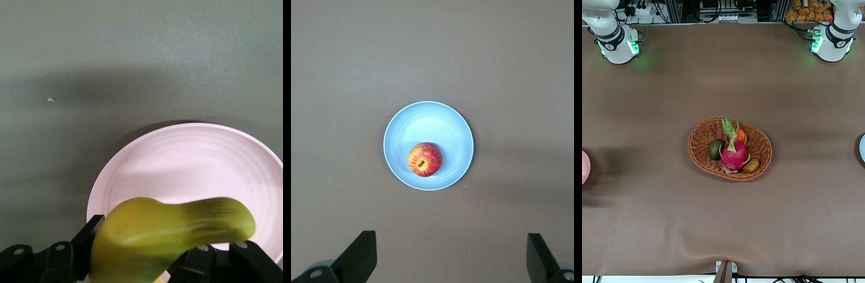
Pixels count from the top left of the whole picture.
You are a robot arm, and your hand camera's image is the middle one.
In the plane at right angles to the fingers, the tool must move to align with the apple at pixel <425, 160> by 8 centimeters to the left and 1 centimeter up.
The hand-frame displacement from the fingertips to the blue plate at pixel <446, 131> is 4 centimeters to the left, 7 centimeters up and 42 centimeters forward.
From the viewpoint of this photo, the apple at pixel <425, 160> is 53 centimeters away.
